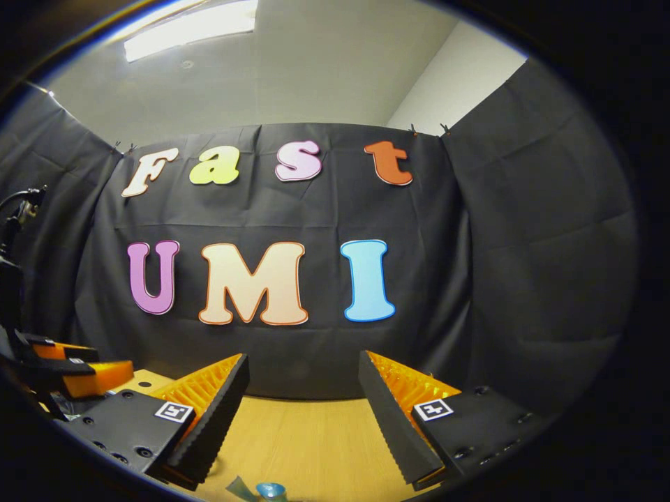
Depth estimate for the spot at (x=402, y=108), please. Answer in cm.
Its depth is about 179.8 centimetres.
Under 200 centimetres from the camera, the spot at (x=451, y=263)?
yes
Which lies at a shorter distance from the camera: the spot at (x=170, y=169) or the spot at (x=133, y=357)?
Looks like the spot at (x=133, y=357).
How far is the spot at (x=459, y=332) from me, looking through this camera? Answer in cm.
Depth: 78.2 centimetres.
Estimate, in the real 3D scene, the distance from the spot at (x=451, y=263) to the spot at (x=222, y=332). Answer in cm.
Somewhere around 92.8 centimetres.
